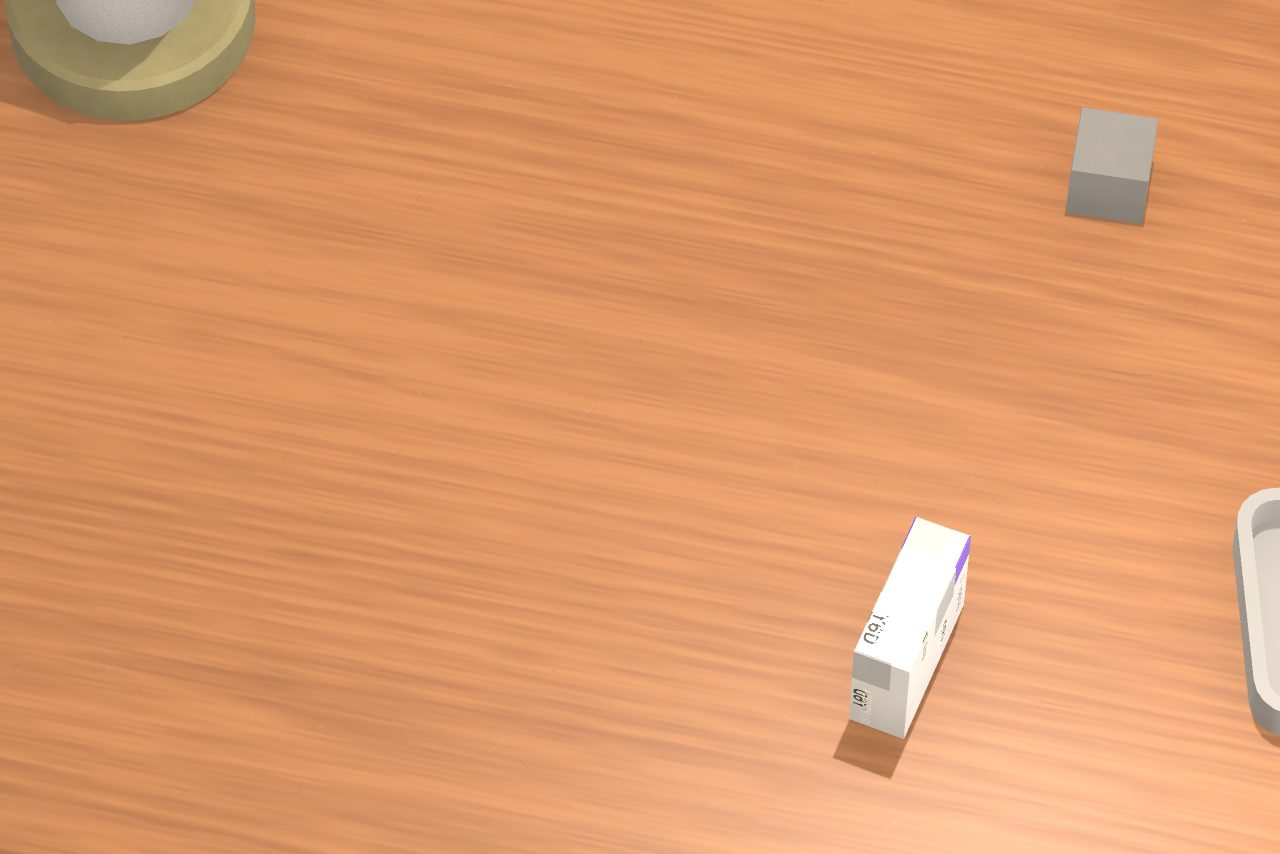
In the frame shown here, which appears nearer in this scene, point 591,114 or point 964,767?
point 964,767

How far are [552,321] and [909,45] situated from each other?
25.8 centimetres

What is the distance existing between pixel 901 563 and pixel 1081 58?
1.227 ft

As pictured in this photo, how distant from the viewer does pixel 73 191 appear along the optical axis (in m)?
2.637

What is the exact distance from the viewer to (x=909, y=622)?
2.420 meters

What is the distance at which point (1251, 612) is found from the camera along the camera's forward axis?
2.475 metres

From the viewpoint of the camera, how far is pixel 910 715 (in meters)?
2.459

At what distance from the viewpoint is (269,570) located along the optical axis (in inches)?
99.09

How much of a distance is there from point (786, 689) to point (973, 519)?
137mm

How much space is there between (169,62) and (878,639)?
51.7cm

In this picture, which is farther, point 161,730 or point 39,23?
point 39,23

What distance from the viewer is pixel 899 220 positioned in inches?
103.37

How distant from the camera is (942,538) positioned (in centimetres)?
244.4

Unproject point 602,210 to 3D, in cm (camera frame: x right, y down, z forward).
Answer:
(-2.0, -11.4, 262.9)

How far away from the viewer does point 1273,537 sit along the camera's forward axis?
2521mm

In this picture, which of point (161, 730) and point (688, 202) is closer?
point (161, 730)

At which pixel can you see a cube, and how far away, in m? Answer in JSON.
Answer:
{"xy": [1111, 165], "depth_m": 2.594}

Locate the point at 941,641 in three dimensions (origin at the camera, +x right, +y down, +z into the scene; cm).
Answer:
(14.9, 10.6, 247.4)
